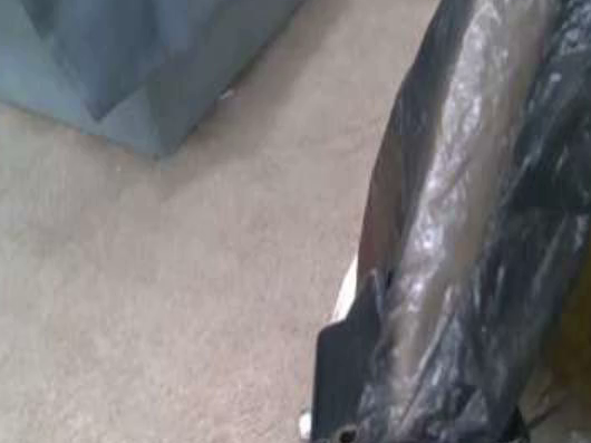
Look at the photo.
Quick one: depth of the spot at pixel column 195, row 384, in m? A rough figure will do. 0.49
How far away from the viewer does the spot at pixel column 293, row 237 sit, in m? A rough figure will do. 0.59
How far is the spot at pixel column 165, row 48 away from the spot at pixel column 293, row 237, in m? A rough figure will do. 0.19
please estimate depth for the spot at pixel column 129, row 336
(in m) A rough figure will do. 0.53
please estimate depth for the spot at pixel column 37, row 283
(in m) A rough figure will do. 0.59
